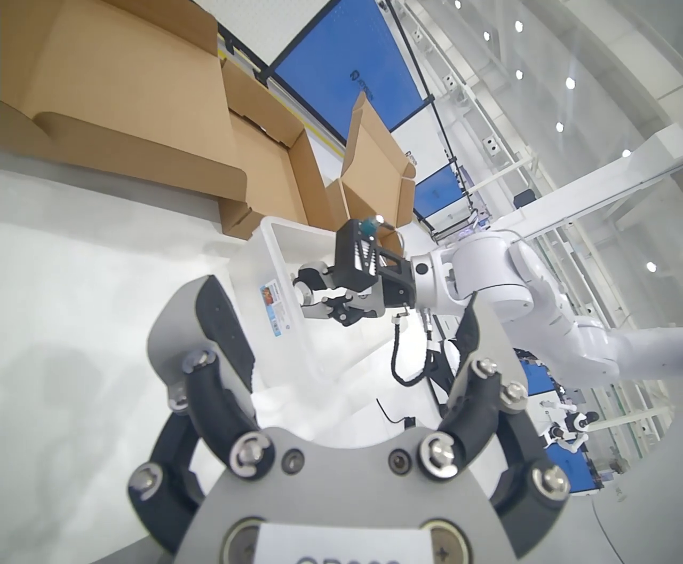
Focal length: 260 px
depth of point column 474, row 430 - 6.6 centimeters
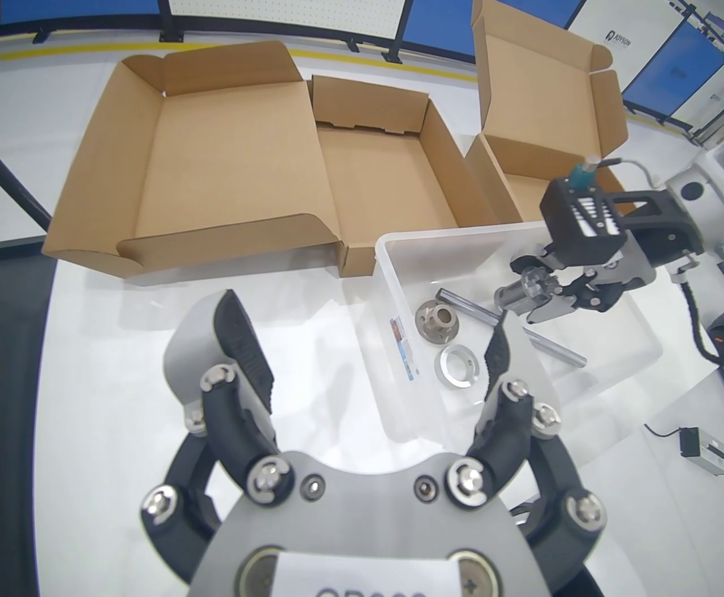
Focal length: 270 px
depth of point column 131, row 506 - 20.6 centimeters
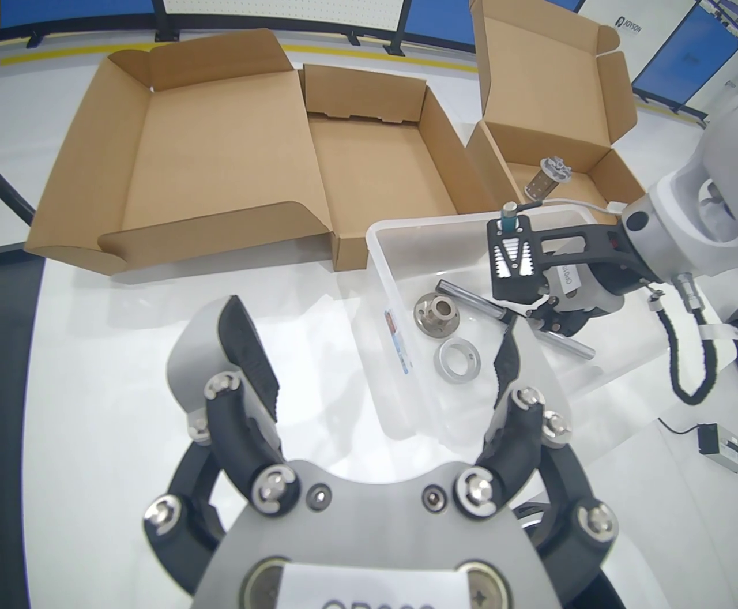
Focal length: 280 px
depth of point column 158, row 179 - 29.7 centimeters
